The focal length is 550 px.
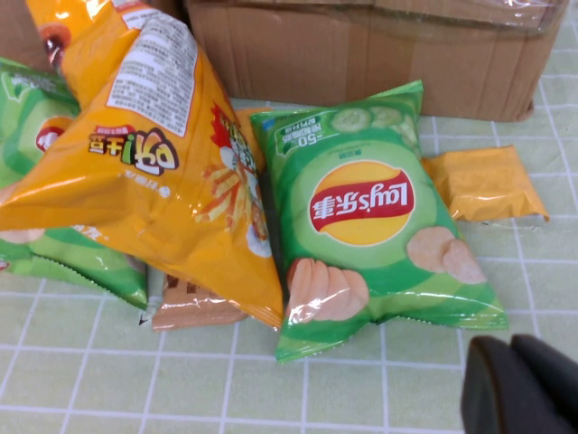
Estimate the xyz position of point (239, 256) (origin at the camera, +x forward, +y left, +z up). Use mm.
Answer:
(315, 27, -15)

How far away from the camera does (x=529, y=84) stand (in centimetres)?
42.2

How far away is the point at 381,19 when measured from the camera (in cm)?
40.1

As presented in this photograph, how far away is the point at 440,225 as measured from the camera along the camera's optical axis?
341 mm

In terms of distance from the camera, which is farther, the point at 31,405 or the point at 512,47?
the point at 512,47

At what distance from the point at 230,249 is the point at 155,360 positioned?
0.100 m

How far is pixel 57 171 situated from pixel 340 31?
0.811 ft

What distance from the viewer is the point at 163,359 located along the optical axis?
0.354 metres

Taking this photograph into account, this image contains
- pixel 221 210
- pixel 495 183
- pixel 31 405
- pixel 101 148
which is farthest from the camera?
pixel 495 183

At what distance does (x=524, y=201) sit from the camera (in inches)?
15.20

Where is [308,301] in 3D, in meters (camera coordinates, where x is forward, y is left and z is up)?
(0.329, -0.013, -0.043)

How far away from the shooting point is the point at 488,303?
0.327 m

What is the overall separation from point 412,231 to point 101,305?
21.6cm

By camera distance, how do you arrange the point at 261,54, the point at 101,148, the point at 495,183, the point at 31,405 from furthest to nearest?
1. the point at 261,54
2. the point at 495,183
3. the point at 31,405
4. the point at 101,148

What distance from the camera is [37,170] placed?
0.265 m

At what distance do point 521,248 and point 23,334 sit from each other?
346 millimetres

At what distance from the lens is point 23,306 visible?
38.4 centimetres

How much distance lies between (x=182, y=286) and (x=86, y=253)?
2.53 inches

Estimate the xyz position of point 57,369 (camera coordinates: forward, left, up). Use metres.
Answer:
(0.355, 0.148, -0.090)

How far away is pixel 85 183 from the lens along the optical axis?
10.43 inches

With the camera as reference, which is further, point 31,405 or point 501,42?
point 501,42

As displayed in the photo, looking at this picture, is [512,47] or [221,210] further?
[512,47]

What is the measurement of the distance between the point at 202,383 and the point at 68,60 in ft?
0.723
